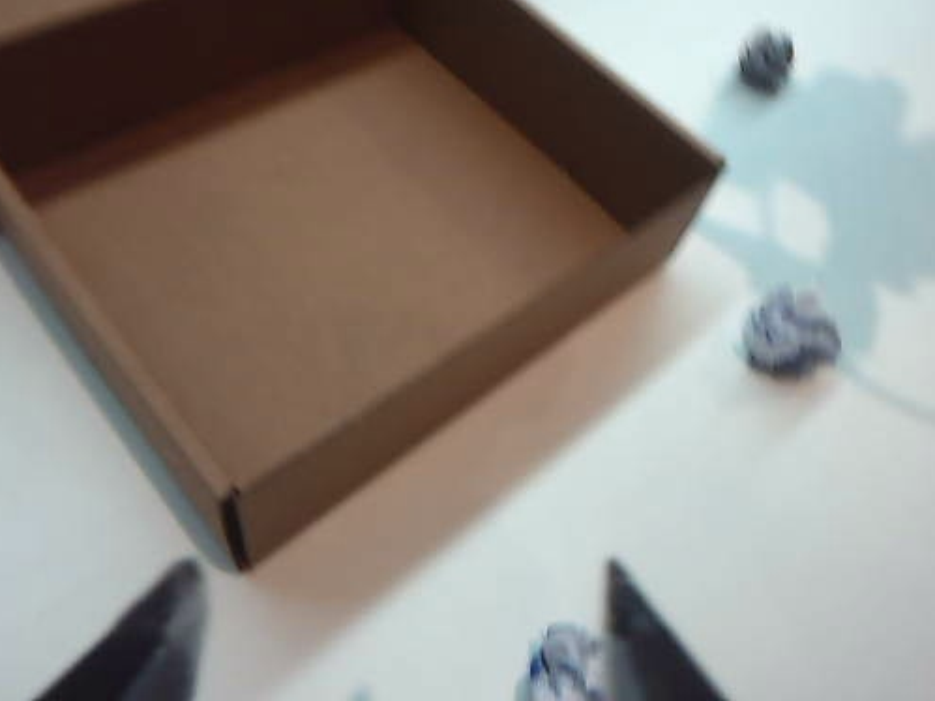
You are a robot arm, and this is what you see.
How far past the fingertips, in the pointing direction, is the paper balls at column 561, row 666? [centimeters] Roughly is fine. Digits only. 10
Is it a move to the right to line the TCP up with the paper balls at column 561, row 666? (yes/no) yes
